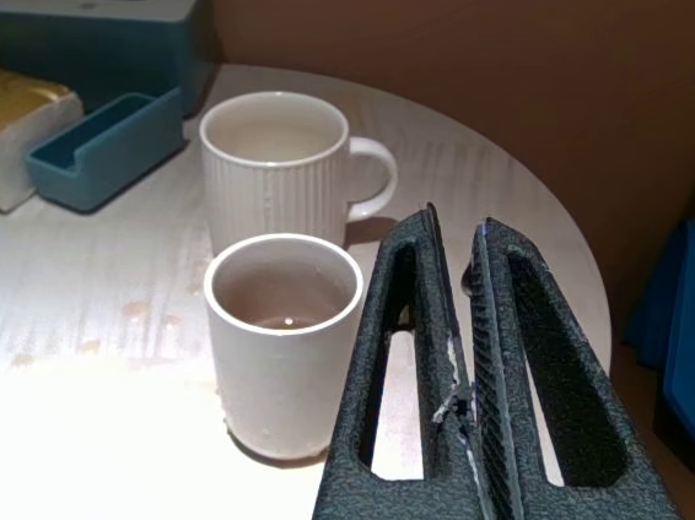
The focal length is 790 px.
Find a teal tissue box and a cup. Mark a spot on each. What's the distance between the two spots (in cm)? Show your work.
Teal tissue box: pixel (102, 30), depth ≈ 63.1 cm
Cup: pixel (283, 277), depth ≈ 40.0 cm
Offset in the image plane ≈ 26.6 cm
Depth offset = 63.1 − 40.0 = 23.1 cm
Distance = √(offset in the image plane² + depth offset²) = √(26.6² + 23.1²) = 35.2 cm
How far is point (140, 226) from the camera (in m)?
0.57
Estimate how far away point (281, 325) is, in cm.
41.3
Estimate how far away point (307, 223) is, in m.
0.49
